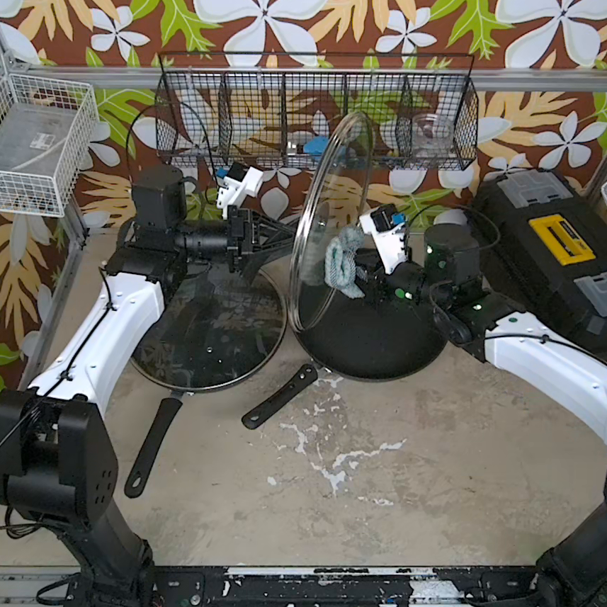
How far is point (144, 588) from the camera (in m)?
0.663
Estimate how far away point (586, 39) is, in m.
0.917
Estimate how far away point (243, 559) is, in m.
0.796
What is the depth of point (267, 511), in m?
0.841
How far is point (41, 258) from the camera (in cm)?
110.7
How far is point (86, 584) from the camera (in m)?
0.642
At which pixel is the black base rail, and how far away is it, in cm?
(509, 596), 75.5 cm
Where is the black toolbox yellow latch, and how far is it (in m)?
(587, 278), 0.904 m
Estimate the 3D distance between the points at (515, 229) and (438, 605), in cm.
67.0
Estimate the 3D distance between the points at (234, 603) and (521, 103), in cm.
100.9
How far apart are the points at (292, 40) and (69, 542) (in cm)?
81.9
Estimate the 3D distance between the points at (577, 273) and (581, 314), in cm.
10.0
